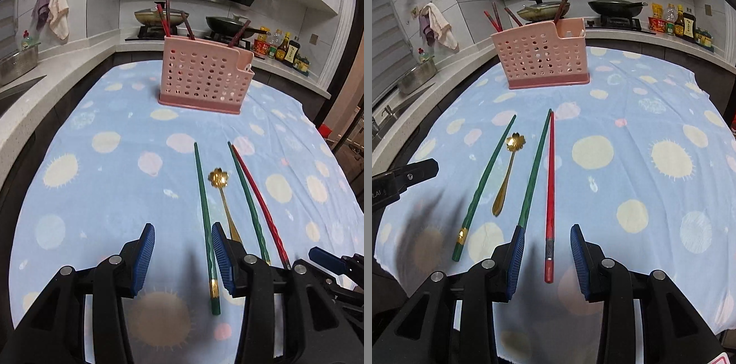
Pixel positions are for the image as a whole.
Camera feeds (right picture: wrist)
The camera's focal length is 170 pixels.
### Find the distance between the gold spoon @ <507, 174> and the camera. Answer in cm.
Around 20.7 centimetres.

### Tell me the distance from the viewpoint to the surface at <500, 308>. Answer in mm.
Around 121 millimetres.

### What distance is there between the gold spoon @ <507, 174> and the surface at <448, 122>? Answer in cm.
Somewhere around 25.2 centimetres.

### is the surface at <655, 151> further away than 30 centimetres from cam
nope

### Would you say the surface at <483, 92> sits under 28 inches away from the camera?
yep

